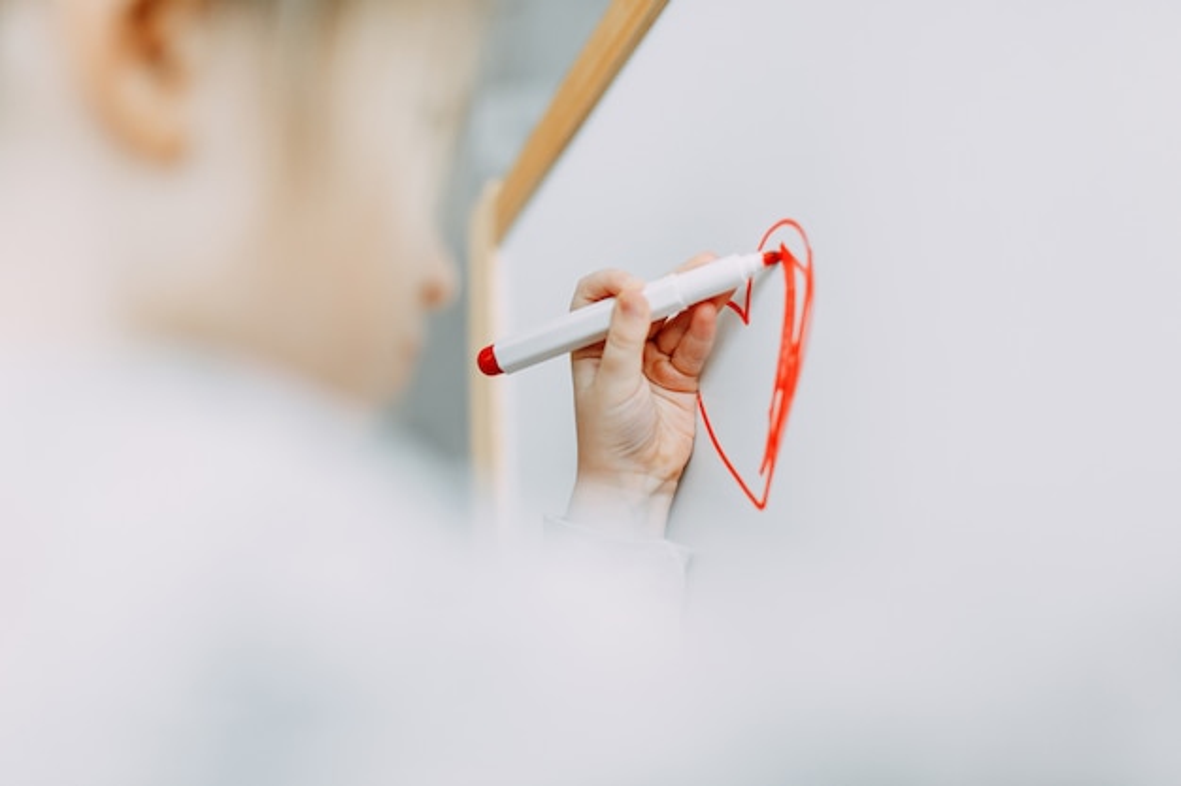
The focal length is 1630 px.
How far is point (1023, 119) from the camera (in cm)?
49.8
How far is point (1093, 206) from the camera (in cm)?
48.0
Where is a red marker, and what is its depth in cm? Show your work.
Pixel: (600, 311)
Edge pixels: (480, 368), (781, 255)
Size in pixels = √((781 - 480)² + (368 - 255)²) = 322 px
Actual size ≈ 12.8 cm
Distance from the camera = focal length · actual size / size in pixels = 1630 · 12.8 / 322 = 64.8 cm
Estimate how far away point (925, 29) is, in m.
0.53
